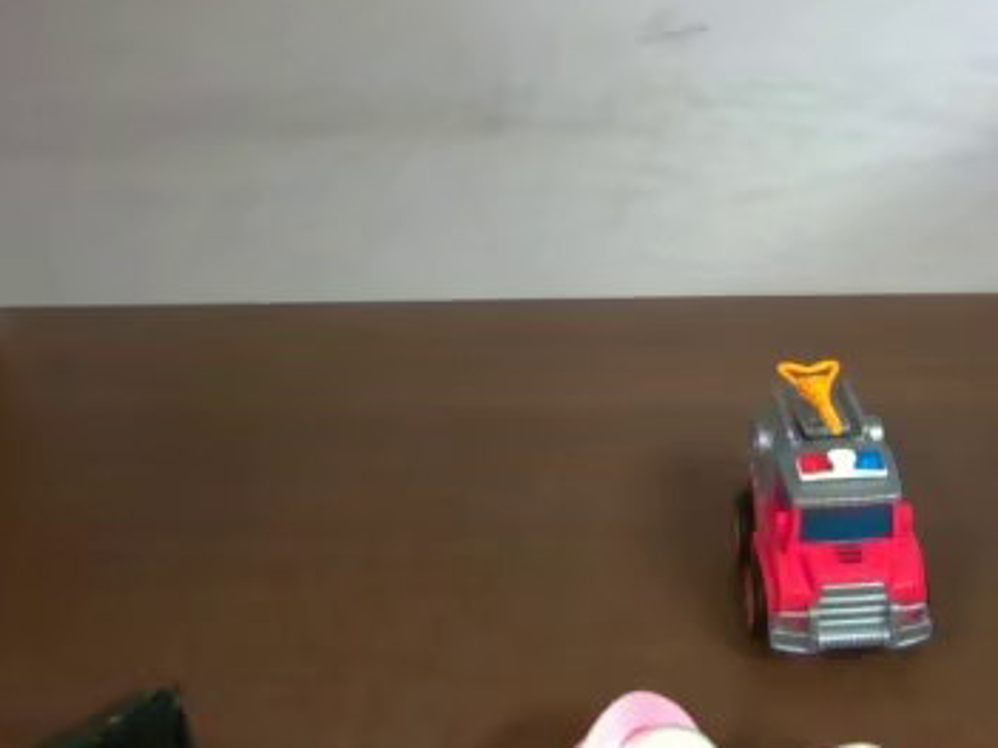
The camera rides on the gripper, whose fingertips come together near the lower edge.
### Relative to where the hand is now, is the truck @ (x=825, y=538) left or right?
right

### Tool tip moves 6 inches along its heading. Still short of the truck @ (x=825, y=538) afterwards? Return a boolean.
true

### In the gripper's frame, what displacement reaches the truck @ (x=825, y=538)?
right 2.6 inches; down 4.5 inches; forward 8.1 inches

